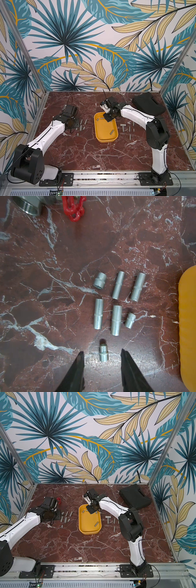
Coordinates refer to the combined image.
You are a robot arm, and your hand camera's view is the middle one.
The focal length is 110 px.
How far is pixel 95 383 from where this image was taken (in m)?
0.195

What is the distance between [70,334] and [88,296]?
0.227 feet

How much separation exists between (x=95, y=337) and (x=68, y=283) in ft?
0.332

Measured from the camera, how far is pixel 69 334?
7.64 inches

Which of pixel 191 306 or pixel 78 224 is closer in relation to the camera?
pixel 191 306

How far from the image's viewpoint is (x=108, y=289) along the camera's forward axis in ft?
0.654

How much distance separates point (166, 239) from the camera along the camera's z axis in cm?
20.7

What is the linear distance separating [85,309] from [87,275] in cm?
5.6

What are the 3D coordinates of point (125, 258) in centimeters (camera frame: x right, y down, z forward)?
(5.1, -6.2, 20.2)

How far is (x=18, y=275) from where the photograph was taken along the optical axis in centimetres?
19.1

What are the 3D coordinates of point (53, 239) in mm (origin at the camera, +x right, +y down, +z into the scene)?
(-77, -88, 195)

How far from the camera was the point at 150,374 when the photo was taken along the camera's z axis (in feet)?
0.661

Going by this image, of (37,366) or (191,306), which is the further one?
(37,366)

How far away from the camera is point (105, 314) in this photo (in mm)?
198

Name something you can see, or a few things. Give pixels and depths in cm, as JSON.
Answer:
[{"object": "small socket", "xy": [104, 353], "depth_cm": 18.9}]

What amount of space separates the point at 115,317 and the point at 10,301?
6.96 inches

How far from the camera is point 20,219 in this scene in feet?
0.630
